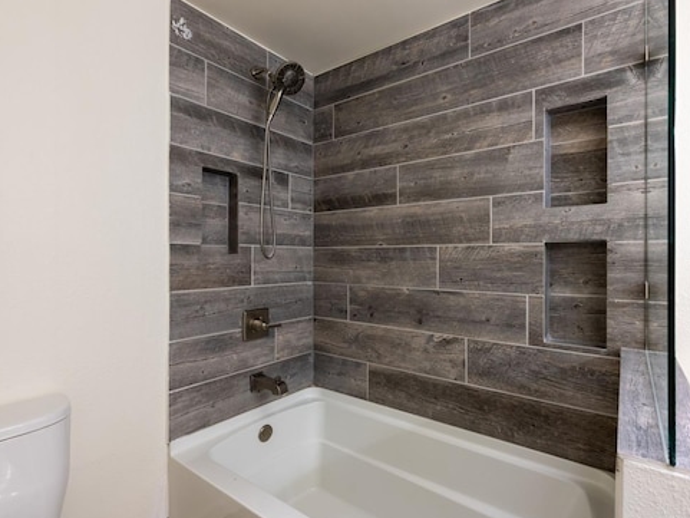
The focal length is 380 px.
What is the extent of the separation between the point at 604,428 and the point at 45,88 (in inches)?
85.7

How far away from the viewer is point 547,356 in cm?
138

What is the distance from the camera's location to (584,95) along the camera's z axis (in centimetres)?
130

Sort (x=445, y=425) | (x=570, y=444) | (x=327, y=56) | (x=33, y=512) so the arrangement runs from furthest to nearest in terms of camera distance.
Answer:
1. (x=327, y=56)
2. (x=445, y=425)
3. (x=570, y=444)
4. (x=33, y=512)

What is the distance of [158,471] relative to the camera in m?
1.55

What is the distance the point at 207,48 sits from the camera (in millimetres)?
1694

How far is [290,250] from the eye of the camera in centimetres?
205

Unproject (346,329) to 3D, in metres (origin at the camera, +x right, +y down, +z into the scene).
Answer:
(0.02, 0.37, 2.01)

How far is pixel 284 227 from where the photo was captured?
2.01 meters

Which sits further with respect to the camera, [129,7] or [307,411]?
[307,411]

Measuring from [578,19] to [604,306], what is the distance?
1.06m

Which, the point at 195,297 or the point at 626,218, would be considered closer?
the point at 626,218

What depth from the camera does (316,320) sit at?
7.09ft

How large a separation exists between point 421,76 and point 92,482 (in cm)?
206

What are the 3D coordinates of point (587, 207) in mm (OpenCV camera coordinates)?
(874, -185, 1285)

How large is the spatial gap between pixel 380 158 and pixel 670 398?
5.13ft

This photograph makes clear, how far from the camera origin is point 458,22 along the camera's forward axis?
1.62 metres

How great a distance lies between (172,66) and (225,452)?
5.29ft

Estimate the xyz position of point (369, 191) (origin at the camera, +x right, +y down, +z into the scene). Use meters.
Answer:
(0.13, -0.34, 1.91)

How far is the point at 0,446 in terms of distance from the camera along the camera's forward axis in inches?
41.6

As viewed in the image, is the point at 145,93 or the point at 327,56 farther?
the point at 327,56

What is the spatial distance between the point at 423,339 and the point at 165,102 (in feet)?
4.83

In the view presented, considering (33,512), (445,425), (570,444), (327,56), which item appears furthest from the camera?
(327,56)
